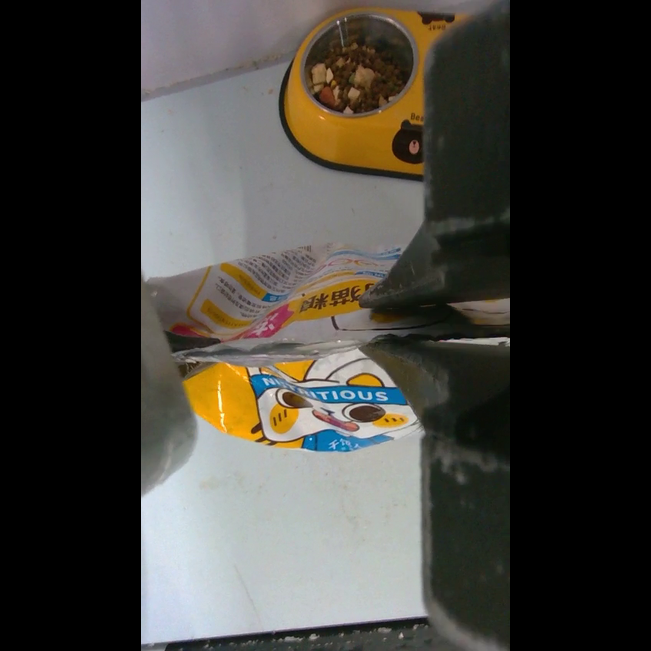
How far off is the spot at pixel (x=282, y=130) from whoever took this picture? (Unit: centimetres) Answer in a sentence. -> The range from the camera to the spot at pixel (x=282, y=130) is 44.3 centimeters.
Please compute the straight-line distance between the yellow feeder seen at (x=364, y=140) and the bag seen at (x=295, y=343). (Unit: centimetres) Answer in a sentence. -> The distance of the yellow feeder seen at (x=364, y=140) from the bag seen at (x=295, y=343) is about 34.3 centimeters.
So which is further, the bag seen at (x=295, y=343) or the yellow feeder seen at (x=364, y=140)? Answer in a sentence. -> Given the bag seen at (x=295, y=343) and the yellow feeder seen at (x=364, y=140), the farther one from the lens is the yellow feeder.
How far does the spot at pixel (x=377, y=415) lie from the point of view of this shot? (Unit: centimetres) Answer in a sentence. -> The estimated depth of the spot at pixel (x=377, y=415) from the camera is 20.8 centimeters.
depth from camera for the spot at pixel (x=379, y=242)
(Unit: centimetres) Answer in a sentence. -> The distance from the camera to the spot at pixel (x=379, y=242) comes out to 40.7 centimeters.
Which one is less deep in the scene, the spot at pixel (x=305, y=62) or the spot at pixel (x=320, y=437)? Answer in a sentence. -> Between the spot at pixel (x=320, y=437) and the spot at pixel (x=305, y=62), the nearer to the camera turns out to be the spot at pixel (x=320, y=437).
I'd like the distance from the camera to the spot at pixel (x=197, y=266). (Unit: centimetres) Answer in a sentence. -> From the look of it, the spot at pixel (x=197, y=266) is 43.3 centimeters from the camera.
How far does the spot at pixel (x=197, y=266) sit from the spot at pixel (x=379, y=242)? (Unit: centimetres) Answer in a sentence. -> From the spot at pixel (x=379, y=242) to the spot at pixel (x=197, y=266) it is 23.7 centimeters.
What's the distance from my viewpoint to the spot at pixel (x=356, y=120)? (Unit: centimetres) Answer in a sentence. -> Relative to the camera, the spot at pixel (x=356, y=120) sits at a depth of 38.2 centimeters.
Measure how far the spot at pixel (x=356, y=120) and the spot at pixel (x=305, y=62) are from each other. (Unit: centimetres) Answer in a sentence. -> A string stretched from the spot at pixel (x=356, y=120) to the spot at pixel (x=305, y=62) would measure 10.6 centimeters.
